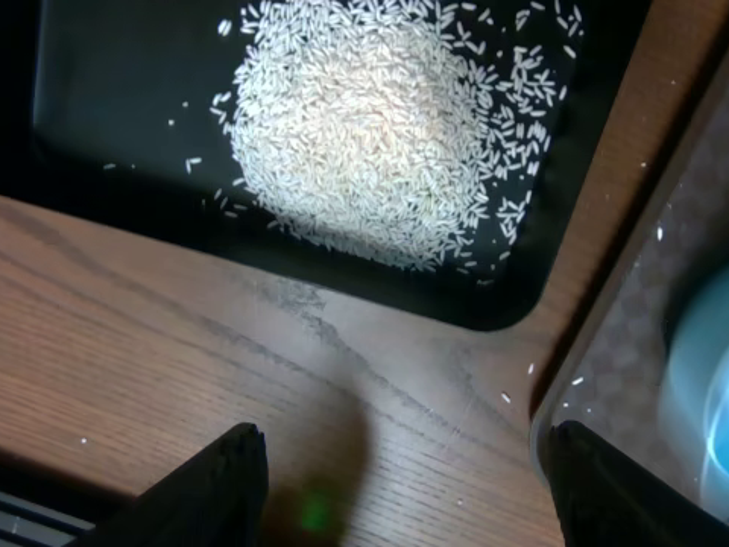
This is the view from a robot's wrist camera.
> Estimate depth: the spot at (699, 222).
About 23.0 cm
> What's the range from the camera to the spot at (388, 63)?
About 22.4 cm
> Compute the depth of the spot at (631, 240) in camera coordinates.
About 23.5 cm
